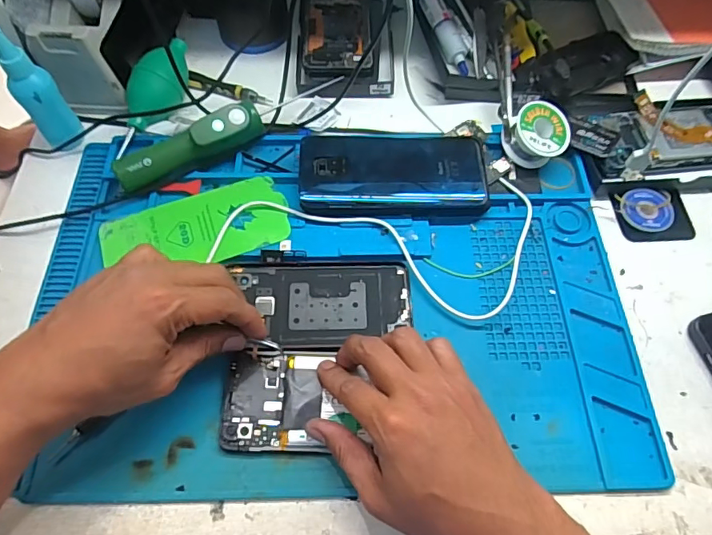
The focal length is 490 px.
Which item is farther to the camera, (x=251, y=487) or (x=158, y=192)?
(x=158, y=192)

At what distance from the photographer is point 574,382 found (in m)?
0.376

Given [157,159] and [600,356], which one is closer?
[600,356]

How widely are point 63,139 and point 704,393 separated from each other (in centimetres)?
59.4

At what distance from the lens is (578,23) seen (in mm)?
563

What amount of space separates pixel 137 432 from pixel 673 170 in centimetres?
52.3

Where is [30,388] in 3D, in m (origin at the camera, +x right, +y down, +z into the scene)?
(-0.174, 0.065, 0.261)

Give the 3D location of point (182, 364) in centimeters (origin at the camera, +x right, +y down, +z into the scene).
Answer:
(-11.3, 6.3, 31.8)

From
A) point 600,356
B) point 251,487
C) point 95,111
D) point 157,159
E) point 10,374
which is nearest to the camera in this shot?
point 10,374

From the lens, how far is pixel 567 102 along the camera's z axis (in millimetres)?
512

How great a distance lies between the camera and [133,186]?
43.2 cm

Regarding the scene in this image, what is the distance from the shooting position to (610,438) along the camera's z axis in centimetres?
35.7

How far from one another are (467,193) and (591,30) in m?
0.301

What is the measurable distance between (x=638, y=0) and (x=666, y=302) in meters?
0.369

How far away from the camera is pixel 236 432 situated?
1.138 ft

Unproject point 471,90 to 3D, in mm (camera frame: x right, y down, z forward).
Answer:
(121, -185, 510)

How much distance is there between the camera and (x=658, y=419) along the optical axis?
370 millimetres

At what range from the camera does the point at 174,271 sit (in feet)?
1.030

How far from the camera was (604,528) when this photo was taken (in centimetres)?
33.2

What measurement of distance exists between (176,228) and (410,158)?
217 millimetres

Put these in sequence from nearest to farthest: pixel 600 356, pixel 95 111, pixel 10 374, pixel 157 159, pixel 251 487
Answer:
pixel 10 374
pixel 251 487
pixel 600 356
pixel 157 159
pixel 95 111

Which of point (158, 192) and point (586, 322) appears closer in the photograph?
point (586, 322)

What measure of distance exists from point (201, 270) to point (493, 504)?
0.752ft
